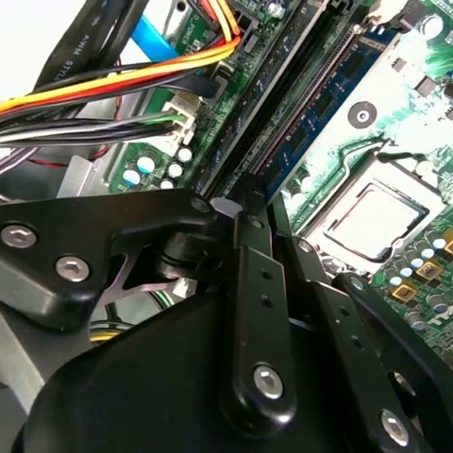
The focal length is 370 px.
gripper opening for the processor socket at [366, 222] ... 2.1 inches
